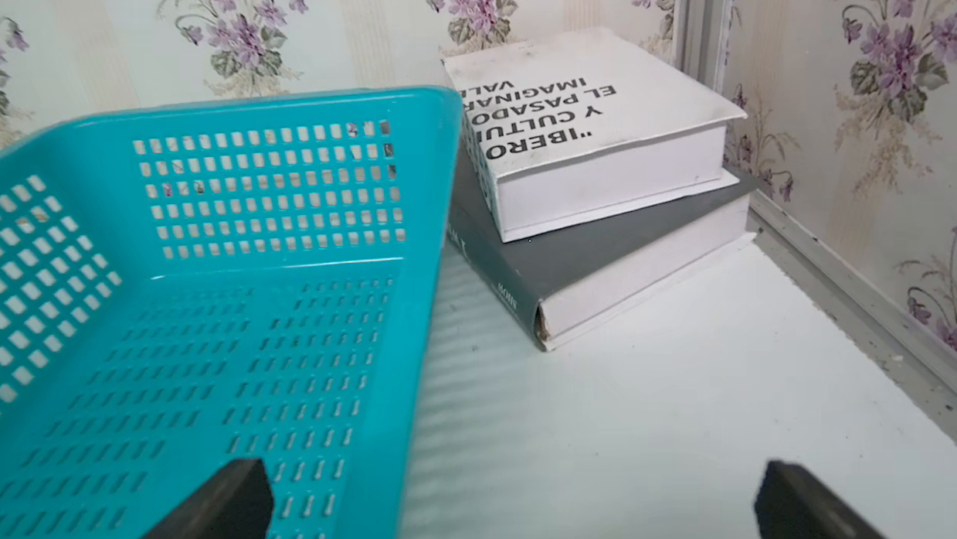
Say whether the turquoise basket at pixel column 152, row 301 is left of the gripper. Return a boolean. true
If the end effector travels 14 inches straight along where it's pointed, does it stop short of the turquoise basket at pixel column 152, row 301? Return a boolean. false
